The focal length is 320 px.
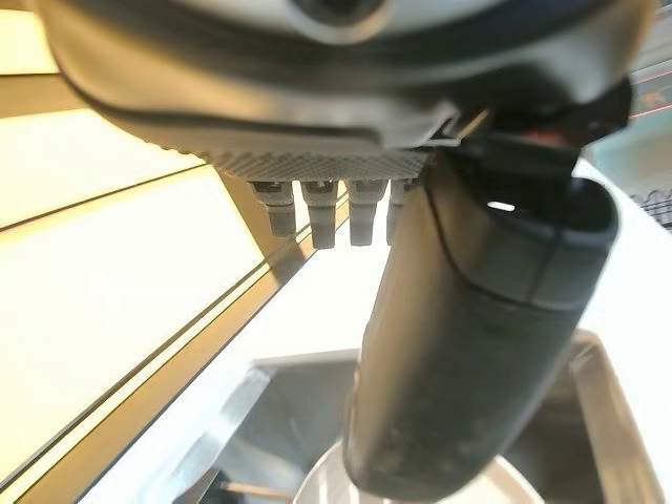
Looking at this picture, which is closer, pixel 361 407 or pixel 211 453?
pixel 361 407

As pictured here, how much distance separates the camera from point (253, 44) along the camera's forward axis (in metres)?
0.045

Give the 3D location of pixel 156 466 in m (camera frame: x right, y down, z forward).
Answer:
(-0.190, 0.196, 0.314)

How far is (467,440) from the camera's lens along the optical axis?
0.073 m

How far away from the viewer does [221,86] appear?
0.162 feet

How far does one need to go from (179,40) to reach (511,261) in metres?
0.059

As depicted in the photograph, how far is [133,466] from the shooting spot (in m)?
0.325

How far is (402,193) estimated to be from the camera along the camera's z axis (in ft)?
0.374

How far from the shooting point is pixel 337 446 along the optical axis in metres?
0.261

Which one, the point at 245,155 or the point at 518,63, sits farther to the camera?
the point at 245,155

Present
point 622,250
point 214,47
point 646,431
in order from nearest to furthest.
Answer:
point 214,47 → point 646,431 → point 622,250

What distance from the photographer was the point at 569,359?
0.876 ft

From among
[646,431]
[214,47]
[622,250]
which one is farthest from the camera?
[622,250]

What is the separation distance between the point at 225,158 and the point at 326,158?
0.074 feet

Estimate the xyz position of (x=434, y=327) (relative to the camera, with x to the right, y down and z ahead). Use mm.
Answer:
(16, 12, 63)

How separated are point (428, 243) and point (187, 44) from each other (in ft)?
0.160

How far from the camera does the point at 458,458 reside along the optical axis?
0.077m

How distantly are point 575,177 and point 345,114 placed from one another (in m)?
0.041

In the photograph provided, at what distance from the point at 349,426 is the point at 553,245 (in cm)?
8.3

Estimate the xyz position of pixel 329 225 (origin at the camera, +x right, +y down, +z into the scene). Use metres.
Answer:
(-0.011, -0.020, 0.156)

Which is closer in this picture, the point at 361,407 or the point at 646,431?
the point at 361,407

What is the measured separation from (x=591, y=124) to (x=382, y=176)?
0.138ft

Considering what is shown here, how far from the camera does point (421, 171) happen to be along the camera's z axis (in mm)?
66
